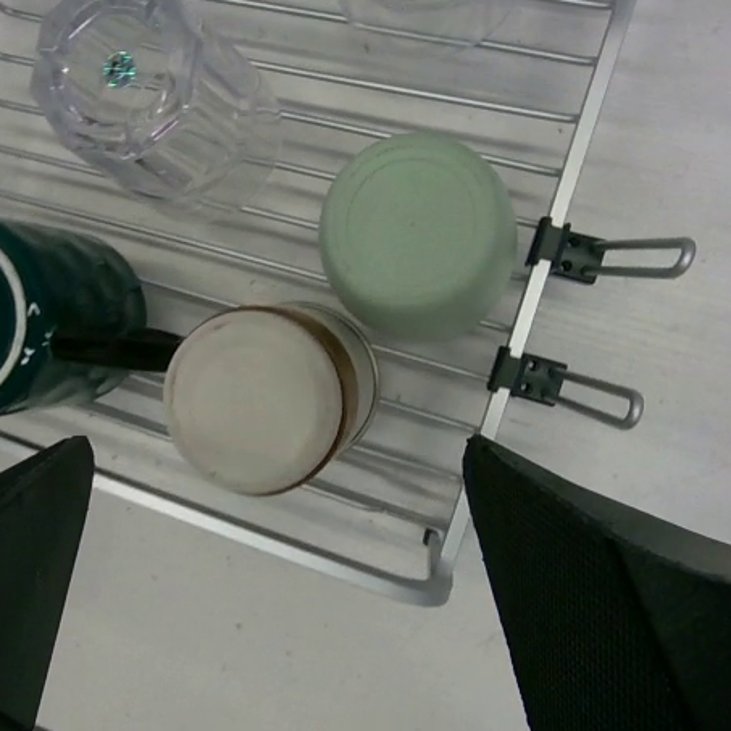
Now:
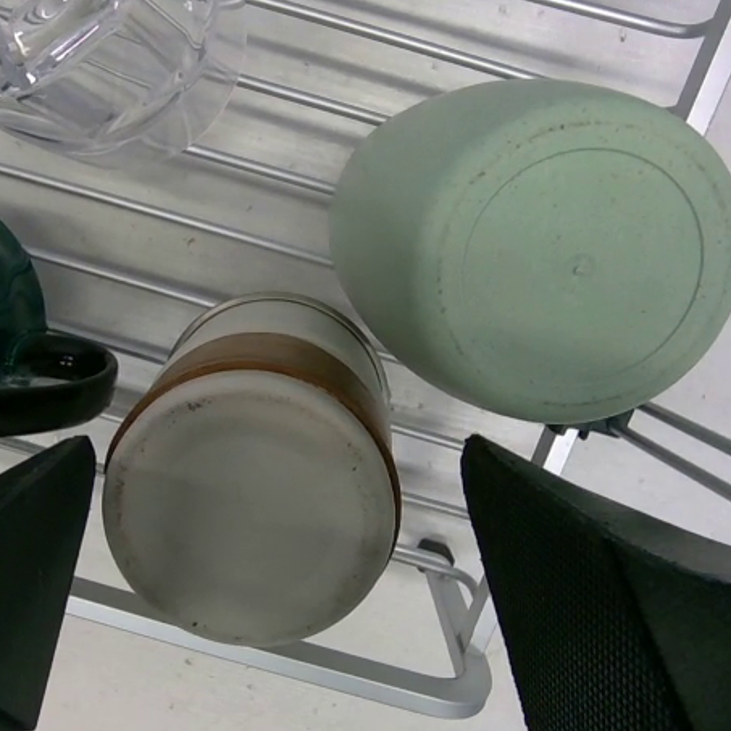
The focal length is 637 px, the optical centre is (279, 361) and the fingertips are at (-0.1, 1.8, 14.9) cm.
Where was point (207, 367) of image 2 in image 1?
[228, 310]
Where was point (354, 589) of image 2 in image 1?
[312, 449]
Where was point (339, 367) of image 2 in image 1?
[315, 322]
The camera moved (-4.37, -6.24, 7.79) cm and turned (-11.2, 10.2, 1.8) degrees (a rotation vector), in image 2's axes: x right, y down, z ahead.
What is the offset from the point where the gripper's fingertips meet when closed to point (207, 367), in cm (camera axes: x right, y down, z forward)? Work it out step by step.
In image 1: (228, 310)
Lens distortion: small
Corrected for the turn = (228, 310) rotated by (11.2, -10.2, -1.8) degrees = (103, 181)
Shift in y = 181 − 367 = -186 px
Pixels from centre = 181 − 361 = -180 px
Depth = (focal length × move down − pixels from centre × move ahead) / shift = (637 × (-6.24) − (-180) × 7.79) / (-186) = (-3974.88 − (-1402.2)) / (-186) = -2572.68 / (-186) = 13.8 cm
Right of the camera = (x − centre x) × depth / focal length = (207 − 279) × 13.8 / 637 = -1.6 cm
Down from the camera = (y − centre y) × depth / focal length = (367 − 361) × 13.8 / 637 = 0.1 cm
From the fingertips = (right, down, depth) − fingertips = (-1.6, 0.1, 13.8) − (-0.1, 1.8, 14.9) = (-1.5, -1.7, -1.1) cm
Between the fingers? no
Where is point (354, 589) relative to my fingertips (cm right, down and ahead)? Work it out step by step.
In image 1: (312, 449)
Lens distortion: small
Corrected for the turn = (312, 449) rotated by (11.2, -10.2, -1.8) degrees = (199, 324)
Shift in y = 324 − 589 = -265 px
Pixels from centre = 324 − 361 = -37 px
Depth = (focal length × move down − pixels from centre × move ahead) / shift = (637 × (-6.24) − (-37) × 7.79) / (-265) = (-3974.88 − (-288.23)) / (-265) = -3686.65 / (-265) = 13.9 cm
Right of the camera = (x − centre x) × depth / focal length = (354 − 279) × 13.9 / 637 = 1.6 cm
Down from the camera = (y − centre y) × depth / focal length = (589 − 361) × 13.9 / 637 = 5.0 cm
From the fingertips = (right, down, depth) − fingertips = (1.6, 5.0, 13.9) − (-0.1, 1.8, 14.9) = (1.7, 3.2, -1.0) cm
Between the fingers? maybe
